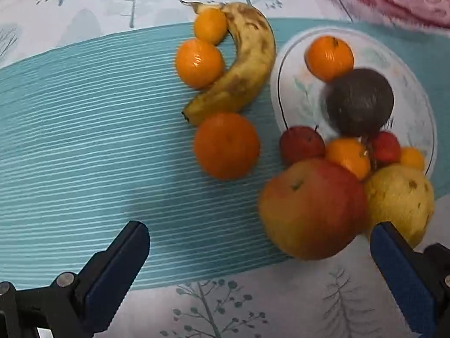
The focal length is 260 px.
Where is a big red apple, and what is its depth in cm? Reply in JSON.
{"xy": [311, 207], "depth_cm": 14.5}
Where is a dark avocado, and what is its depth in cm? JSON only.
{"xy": [359, 100], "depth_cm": 19.1}
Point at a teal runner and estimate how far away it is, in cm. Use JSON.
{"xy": [43, 159], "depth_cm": 17.1}
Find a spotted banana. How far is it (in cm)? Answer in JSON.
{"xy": [243, 63], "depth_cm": 20.2}
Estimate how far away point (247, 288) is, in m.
0.177
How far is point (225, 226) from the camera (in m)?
0.189
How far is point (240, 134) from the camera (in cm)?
17.5
